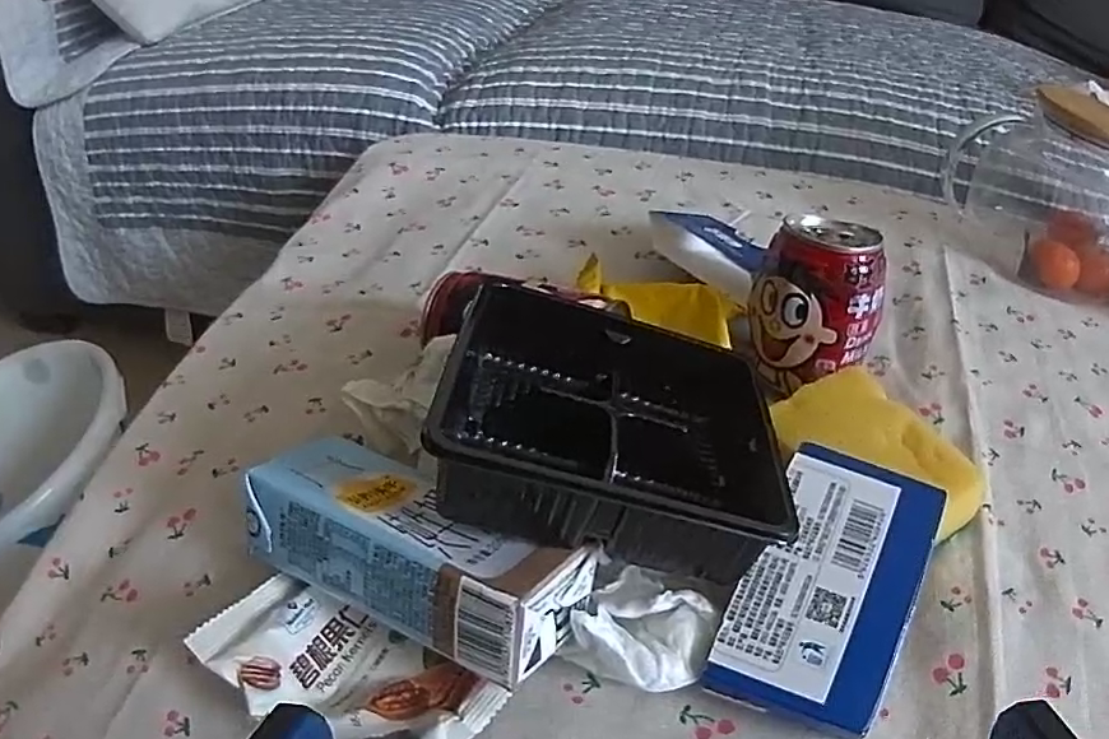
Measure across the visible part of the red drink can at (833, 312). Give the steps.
Real size ≈ 6.0 cm
Endpoints: (751, 296), (878, 321)
Size in pixels = √((878 - 751)² + (321 - 296)²) = 129 px
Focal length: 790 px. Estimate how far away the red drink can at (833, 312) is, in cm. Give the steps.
Depth = focal length × real size / size in pixels = 790 × 6.0 / 129 = 36.7 cm
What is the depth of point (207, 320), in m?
0.818
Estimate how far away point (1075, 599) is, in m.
0.298
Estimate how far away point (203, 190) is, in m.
0.662
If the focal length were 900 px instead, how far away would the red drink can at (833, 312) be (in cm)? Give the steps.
Depth = focal length × real size / size in pixels = 900 × 6.0 / 129 = 41.9 cm
